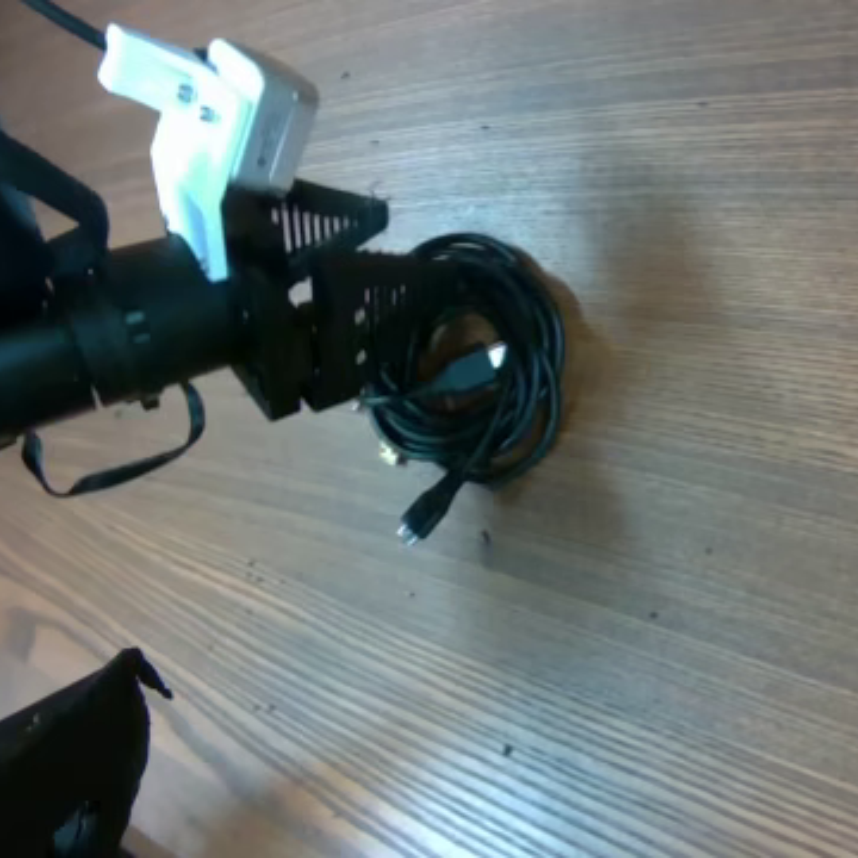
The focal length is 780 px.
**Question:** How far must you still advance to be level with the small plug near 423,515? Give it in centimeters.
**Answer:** It's 25.1 centimeters.

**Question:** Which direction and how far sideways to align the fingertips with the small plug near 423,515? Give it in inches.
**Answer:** Looks like 2.0 inches to the left.

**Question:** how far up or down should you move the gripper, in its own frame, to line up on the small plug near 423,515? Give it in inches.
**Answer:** You'd move 4.9 inches down.

